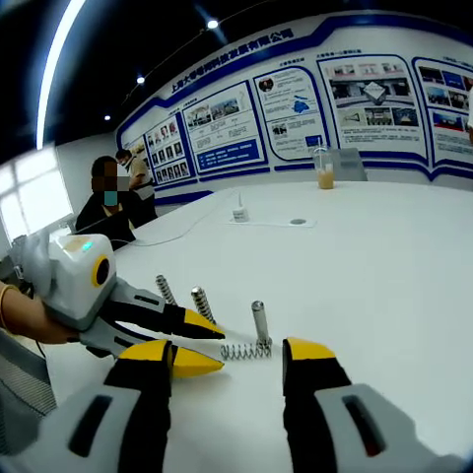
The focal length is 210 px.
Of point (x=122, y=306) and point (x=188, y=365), point (x=188, y=365) is lower.
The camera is 182 millimeters above the tabletop.
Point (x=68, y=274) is 144 millimeters above the tabletop.
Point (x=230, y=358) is 0 millimeters above the tabletop.
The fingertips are 78 millimeters off the tabletop.
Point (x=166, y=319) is 56 millimeters above the tabletop.
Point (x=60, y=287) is 137 millimeters above the tabletop.
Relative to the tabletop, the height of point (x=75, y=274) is 142 millimeters.
